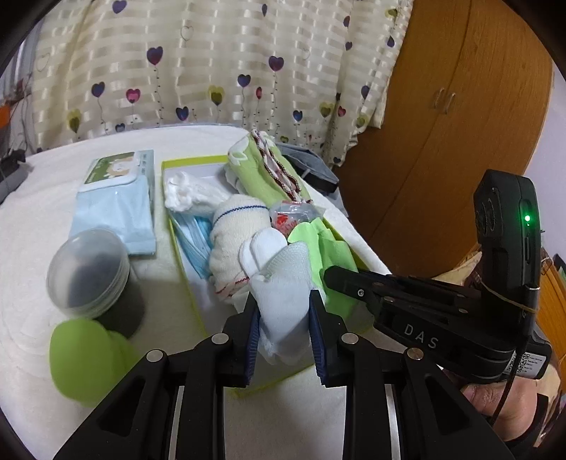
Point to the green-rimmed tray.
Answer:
[184,272]

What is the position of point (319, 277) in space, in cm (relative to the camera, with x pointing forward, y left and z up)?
(17.1, -3.0, -2.9)

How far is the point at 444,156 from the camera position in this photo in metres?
0.60

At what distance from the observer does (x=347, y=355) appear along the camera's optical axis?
69 millimetres

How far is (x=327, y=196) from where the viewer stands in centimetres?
70.3

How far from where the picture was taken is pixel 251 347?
7.9 cm

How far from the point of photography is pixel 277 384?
13.5 centimetres

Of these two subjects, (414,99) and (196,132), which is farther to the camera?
(414,99)

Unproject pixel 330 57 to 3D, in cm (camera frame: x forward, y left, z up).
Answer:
(61.1, -18.9, 71.5)

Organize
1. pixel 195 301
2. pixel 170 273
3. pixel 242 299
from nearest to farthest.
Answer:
1. pixel 242 299
2. pixel 195 301
3. pixel 170 273

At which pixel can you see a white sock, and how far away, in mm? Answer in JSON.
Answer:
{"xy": [283, 283], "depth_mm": 106}

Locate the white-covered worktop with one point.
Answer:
(42, 212)

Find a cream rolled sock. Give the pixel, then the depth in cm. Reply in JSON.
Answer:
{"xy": [237, 226], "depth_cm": 14.3}

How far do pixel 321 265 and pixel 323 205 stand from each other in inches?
6.30

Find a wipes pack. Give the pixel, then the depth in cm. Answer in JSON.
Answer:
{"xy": [117, 198], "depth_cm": 14.3}

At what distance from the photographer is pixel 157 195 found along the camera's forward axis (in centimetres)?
23.9

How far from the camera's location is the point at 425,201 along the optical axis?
0.72 meters

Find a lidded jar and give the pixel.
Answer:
(88, 272)

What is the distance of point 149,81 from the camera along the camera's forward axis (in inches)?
17.02

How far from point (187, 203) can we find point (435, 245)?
891 mm

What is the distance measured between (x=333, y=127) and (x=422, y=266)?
72.2 centimetres

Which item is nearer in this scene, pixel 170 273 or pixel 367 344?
pixel 367 344

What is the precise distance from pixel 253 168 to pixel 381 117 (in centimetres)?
86.9
